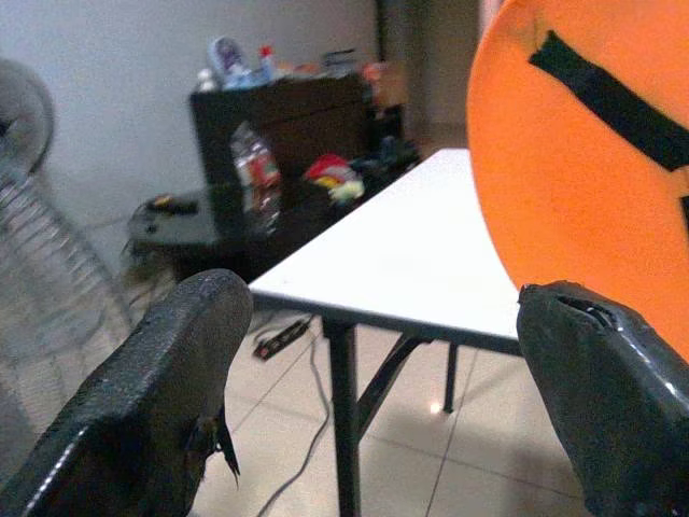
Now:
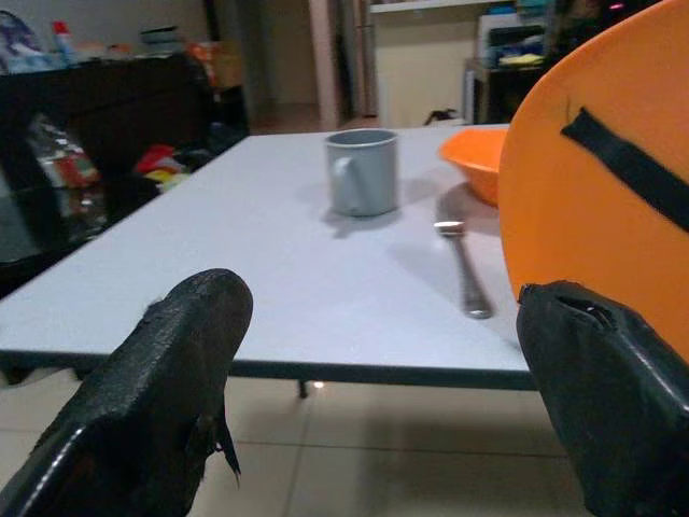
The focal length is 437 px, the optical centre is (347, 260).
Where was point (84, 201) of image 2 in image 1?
[264, 199]
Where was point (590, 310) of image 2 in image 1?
on the gripper
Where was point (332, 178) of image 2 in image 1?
hidden
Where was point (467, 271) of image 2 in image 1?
out of view
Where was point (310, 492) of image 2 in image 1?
[451, 506]
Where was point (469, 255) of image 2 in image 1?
out of view
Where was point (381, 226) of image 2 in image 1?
hidden
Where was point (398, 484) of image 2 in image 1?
out of view
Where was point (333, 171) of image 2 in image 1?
hidden
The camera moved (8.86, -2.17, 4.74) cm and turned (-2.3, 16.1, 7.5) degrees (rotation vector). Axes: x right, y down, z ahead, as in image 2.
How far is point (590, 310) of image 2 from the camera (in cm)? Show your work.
Same point in image 1: it moves with the camera, so can't triangulate
Depth ≈ 7.6 cm
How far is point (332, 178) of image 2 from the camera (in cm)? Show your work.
Same point in image 1: hidden, so can't triangulate
Depth ≈ 46.1 cm
